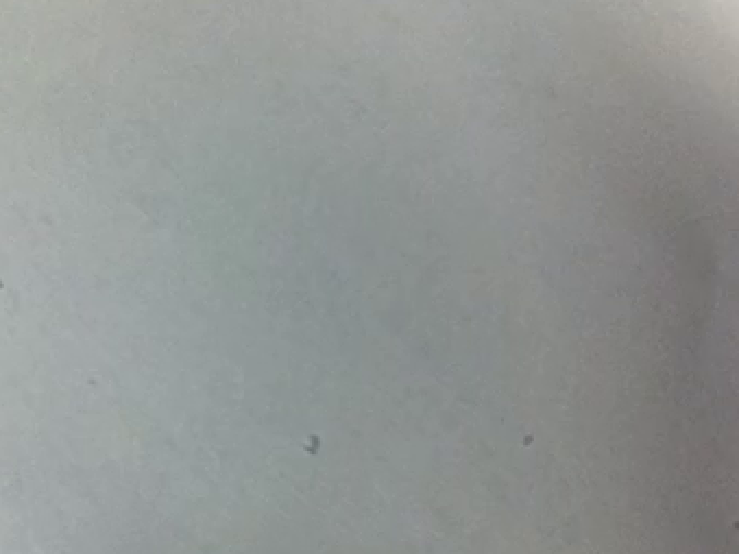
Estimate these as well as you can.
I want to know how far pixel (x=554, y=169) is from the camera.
roughly 10.4 cm
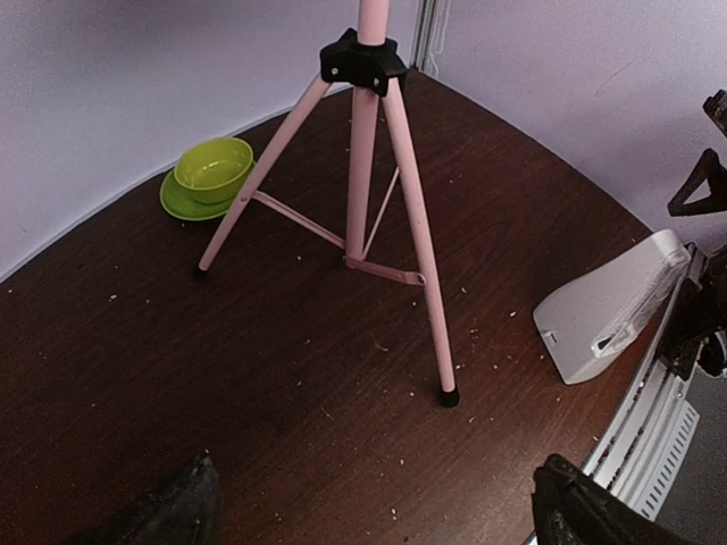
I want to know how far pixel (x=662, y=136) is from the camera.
roughly 51.5 cm
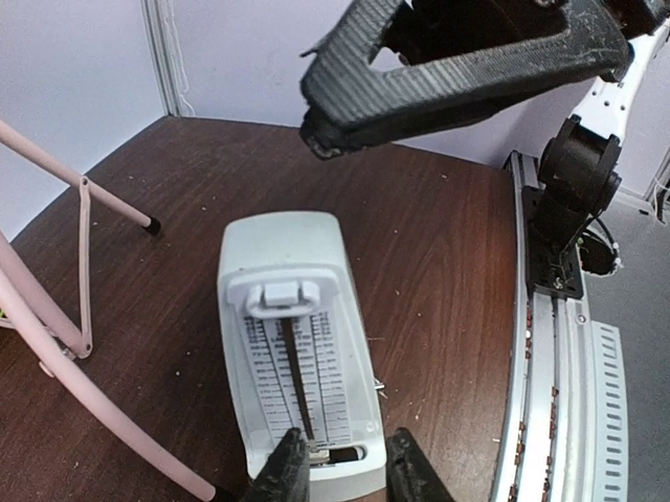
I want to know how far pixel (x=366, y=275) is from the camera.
roughly 35.6 cm
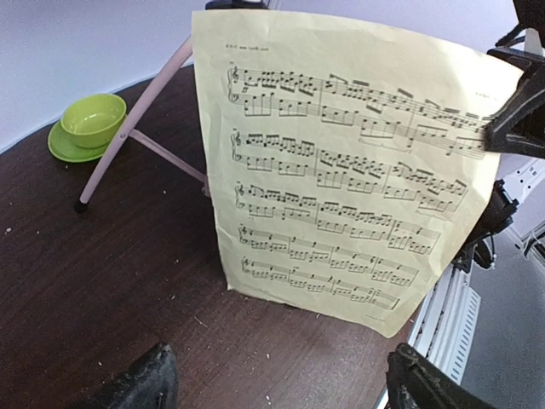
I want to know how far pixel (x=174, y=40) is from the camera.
roughly 55.2 cm
